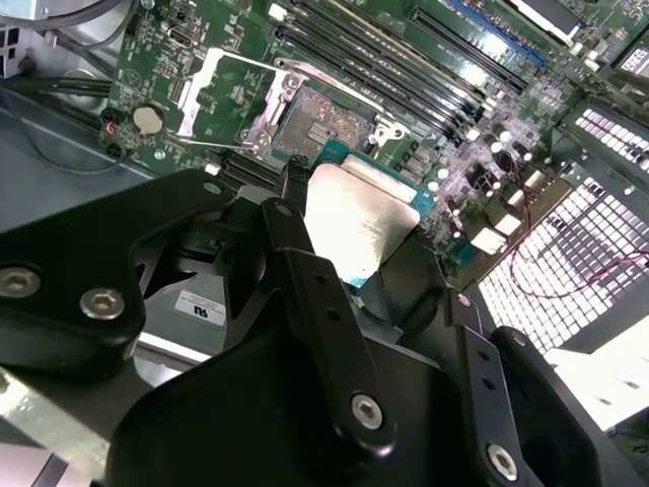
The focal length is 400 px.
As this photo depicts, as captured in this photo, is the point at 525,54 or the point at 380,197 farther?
the point at 525,54

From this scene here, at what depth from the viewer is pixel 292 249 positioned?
3.64 inches

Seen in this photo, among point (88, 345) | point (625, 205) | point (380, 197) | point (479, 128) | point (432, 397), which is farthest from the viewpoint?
point (479, 128)

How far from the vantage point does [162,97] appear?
27.9 cm

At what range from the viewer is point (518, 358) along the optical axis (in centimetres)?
10.3

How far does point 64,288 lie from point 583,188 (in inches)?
11.81

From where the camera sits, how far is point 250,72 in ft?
0.88

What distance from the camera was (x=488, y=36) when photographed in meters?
0.25

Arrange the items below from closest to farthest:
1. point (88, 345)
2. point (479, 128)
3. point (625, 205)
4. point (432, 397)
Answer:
point (88, 345) → point (432, 397) → point (625, 205) → point (479, 128)

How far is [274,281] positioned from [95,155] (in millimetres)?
267

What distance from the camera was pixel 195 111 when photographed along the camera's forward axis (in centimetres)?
24.0

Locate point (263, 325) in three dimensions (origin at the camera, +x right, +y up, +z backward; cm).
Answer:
(-1.4, -1.9, -9.2)

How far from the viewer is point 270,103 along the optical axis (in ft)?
0.89

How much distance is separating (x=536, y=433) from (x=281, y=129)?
0.24m

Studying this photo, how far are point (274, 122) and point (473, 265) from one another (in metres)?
0.20

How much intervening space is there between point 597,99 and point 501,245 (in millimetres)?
115

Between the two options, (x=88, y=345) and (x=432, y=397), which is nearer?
(x=88, y=345)

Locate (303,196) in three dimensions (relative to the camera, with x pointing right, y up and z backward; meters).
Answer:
(-0.006, 0.014, -0.125)

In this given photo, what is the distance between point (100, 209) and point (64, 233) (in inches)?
0.42

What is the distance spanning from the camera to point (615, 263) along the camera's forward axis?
22.4 centimetres

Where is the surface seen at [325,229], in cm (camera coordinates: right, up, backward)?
(0.1, 0.4, -15.0)

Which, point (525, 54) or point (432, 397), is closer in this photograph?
point (432, 397)

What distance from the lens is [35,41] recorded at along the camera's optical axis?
275 mm
